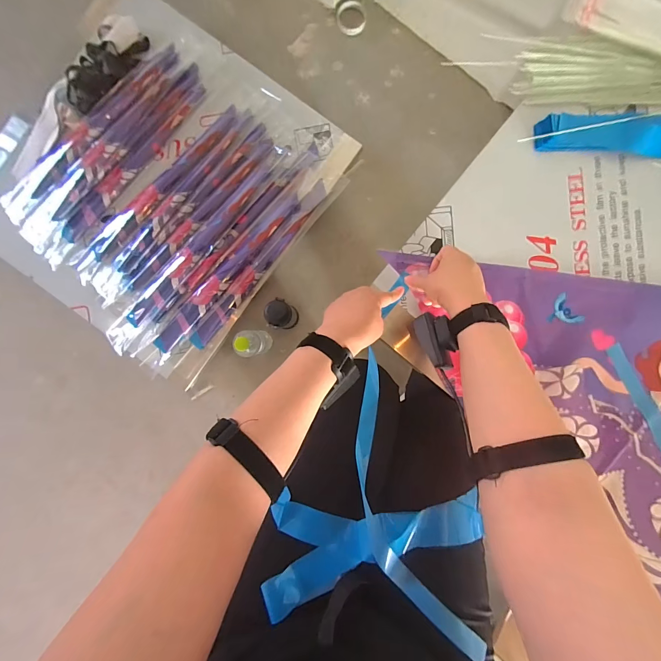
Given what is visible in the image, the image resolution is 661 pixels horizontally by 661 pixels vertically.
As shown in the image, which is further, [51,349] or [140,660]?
[51,349]

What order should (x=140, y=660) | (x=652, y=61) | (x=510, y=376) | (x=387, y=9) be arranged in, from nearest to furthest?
(x=140, y=660), (x=510, y=376), (x=652, y=61), (x=387, y=9)

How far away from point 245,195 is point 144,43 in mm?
463

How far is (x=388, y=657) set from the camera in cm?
35.7

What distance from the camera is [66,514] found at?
96.7 cm

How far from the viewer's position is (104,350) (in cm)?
97.9

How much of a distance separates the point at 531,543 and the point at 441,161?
0.945 m

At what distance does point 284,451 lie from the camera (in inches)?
12.73

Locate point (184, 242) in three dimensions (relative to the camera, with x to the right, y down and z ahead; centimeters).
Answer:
(-36.2, -21.8, 83.3)

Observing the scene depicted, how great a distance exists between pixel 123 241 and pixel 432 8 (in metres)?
0.996

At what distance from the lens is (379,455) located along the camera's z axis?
48.4cm

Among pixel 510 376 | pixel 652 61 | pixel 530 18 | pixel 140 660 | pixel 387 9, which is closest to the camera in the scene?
pixel 140 660

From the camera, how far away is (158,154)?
86.2cm

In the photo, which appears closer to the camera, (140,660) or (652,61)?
(140,660)

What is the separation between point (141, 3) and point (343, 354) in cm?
108.3

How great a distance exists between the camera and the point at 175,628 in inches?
7.70

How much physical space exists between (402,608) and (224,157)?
94.5 centimetres

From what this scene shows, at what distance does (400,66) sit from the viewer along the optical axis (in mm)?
952

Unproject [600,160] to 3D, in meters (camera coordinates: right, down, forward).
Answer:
(0.410, -0.259, 0.509)

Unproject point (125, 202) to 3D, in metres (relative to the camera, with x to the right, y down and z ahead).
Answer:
(-0.524, -0.327, 0.857)

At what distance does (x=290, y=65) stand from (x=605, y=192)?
2.857 ft

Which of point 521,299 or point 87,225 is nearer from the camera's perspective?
point 521,299

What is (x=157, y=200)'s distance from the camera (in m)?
0.836
